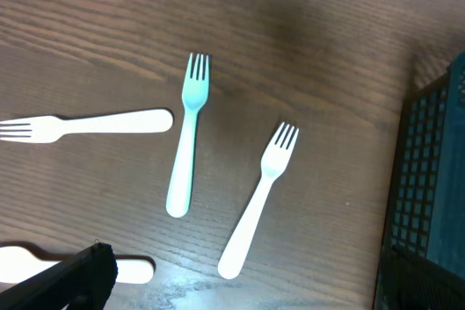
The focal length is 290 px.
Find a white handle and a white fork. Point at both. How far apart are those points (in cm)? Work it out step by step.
White handle: pixel (231, 262), depth ≈ 28.0 cm
White fork: pixel (44, 128), depth ≈ 27.8 cm
Gap in the image plane ≈ 22.6 cm
Depth gap = 28.0 − 27.8 = 0.2 cm
Total distance = √(gap in the image plane² + depth gap²) = √(22.6² + 0.2²) = 22.6 cm
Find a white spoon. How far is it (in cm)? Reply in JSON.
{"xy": [7, 264], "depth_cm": 26.6}
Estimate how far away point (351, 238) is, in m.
0.288
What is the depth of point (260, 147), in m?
0.289
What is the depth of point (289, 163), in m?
0.290
